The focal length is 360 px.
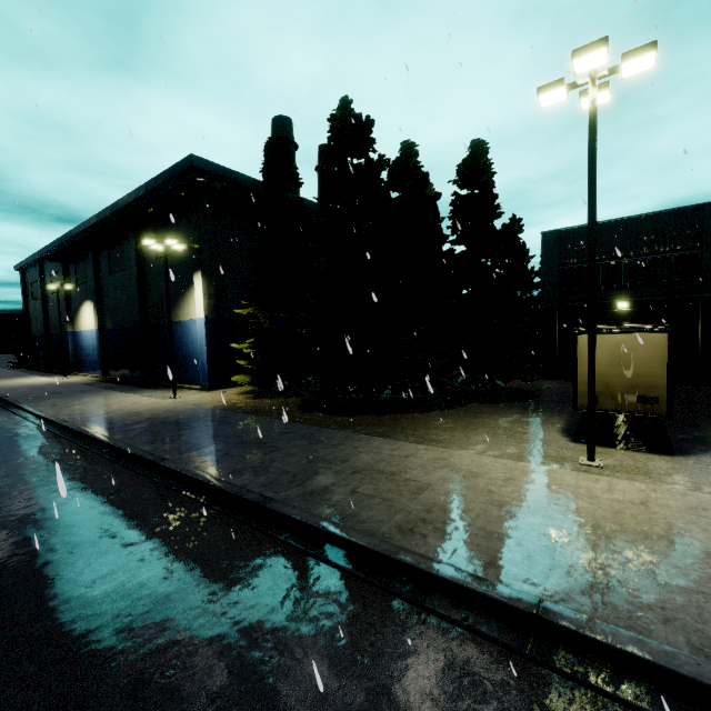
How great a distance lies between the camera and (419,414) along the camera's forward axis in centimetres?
1580

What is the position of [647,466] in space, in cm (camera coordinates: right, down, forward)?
(759, 288, 926)

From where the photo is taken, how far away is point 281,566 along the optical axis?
19.5ft

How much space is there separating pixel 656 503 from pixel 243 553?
26.1 feet

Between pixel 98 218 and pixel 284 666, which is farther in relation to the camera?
pixel 98 218

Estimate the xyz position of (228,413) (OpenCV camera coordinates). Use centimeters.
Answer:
(-602, 276, 1681)

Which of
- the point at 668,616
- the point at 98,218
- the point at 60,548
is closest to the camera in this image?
the point at 668,616

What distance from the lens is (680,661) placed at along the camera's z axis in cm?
371

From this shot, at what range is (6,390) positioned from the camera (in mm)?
28641

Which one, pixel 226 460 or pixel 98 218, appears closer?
pixel 226 460

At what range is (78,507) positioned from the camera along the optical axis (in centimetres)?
838

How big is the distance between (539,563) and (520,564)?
0.95ft

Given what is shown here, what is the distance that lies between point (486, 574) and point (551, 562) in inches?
43.0

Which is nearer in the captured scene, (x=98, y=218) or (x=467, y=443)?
(x=467, y=443)

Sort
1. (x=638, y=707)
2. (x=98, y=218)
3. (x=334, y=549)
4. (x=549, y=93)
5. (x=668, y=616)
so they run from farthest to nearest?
(x=98, y=218) > (x=549, y=93) > (x=334, y=549) > (x=668, y=616) > (x=638, y=707)

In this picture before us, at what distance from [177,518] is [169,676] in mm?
3998

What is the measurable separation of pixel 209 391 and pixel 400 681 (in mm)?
23953

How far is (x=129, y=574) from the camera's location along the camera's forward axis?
588 cm

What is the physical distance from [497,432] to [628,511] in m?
5.94

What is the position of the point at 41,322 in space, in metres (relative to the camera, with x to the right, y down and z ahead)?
(-45.16, -4.72, 51.16)

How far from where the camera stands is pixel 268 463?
10016mm

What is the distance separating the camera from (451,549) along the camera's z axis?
580cm

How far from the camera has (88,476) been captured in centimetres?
1032
